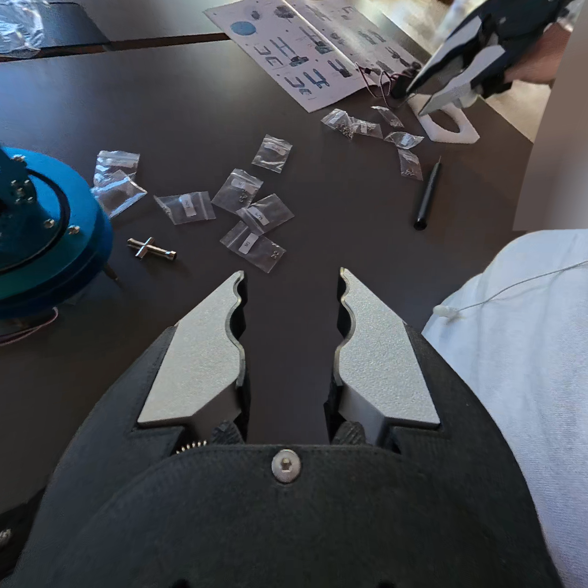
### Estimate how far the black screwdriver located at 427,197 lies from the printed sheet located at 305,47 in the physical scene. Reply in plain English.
Straight-line distance, the printed sheet located at 305,47 to the black screwdriver located at 427,197: 37.4 cm.

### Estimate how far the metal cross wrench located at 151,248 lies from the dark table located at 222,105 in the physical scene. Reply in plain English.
Straight-line distance, the dark table located at 222,105 to the metal cross wrench located at 151,248: 26.1 cm.

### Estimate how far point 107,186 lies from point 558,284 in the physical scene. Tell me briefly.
Straight-line distance, point 558,284 to point 107,186: 41.0 cm.

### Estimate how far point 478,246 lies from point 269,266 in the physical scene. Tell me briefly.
Straight-line distance, point 269,266 to point 478,246: 33.4 cm.

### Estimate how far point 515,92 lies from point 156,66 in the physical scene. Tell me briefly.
Straight-line distance, point 156,66 to point 515,92: 530.7 cm.

